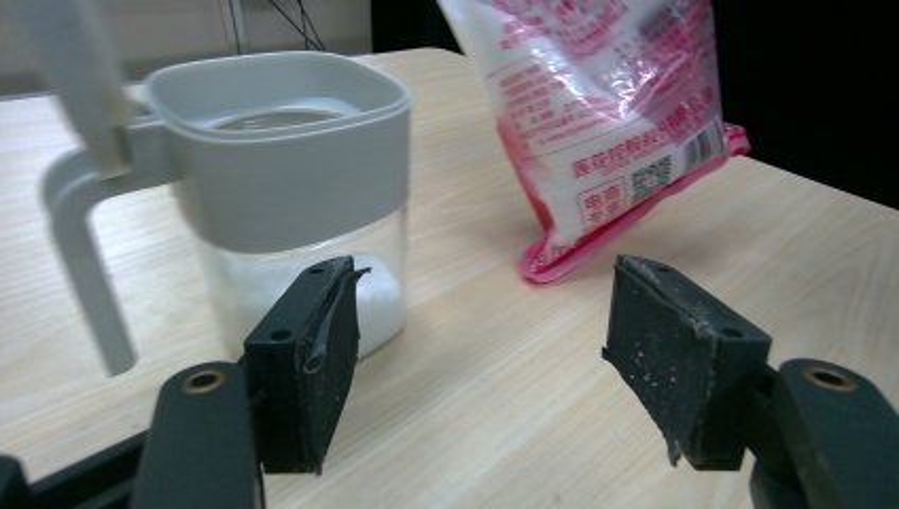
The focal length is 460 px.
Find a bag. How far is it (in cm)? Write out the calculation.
Pixel: (605, 104)
Opposite edges: (501, 139), (718, 74)
Size in the image = √((718 − 501)² + (139 − 74)²) = 227 px
True size ≈ 11.7 cm
Depth = focal length × true size / size in the image = 460 × 11.7 / 227 = 23.7 cm
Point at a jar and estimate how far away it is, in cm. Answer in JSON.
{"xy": [287, 160], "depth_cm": 12.2}
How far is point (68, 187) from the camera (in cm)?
11.9
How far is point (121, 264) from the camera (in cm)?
23.2
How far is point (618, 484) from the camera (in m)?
0.157
